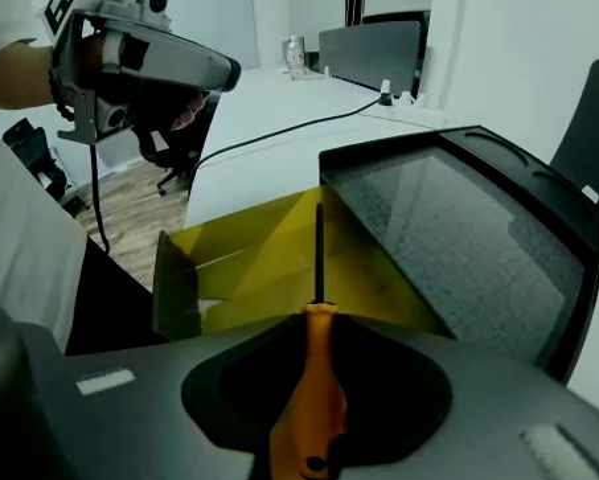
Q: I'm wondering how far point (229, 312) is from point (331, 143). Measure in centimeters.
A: About 30.6 cm, straight-line.
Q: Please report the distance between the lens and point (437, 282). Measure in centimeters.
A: Roughly 9.0 cm from the viewpoint.
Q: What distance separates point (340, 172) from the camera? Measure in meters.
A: It's about 0.158 m away.
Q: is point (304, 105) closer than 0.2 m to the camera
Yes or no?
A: no
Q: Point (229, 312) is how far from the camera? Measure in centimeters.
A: That's 15.6 cm.
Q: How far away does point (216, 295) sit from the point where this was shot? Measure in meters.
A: Somewhere near 0.166 m.
